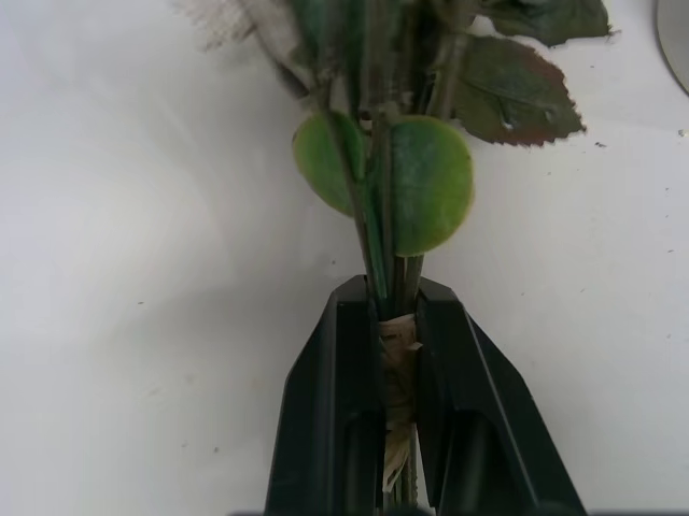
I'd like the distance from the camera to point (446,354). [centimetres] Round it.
7 centimetres
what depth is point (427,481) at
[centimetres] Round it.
7 centimetres
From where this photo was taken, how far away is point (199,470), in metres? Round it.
0.11 metres
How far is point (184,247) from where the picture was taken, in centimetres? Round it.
12 centimetres
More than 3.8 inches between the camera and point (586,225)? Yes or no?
yes
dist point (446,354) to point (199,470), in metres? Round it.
0.08 metres
